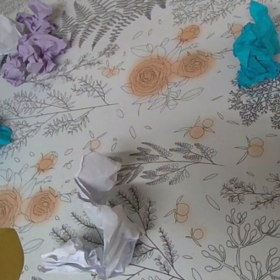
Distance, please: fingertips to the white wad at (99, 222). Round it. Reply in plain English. Roughly 14 cm.
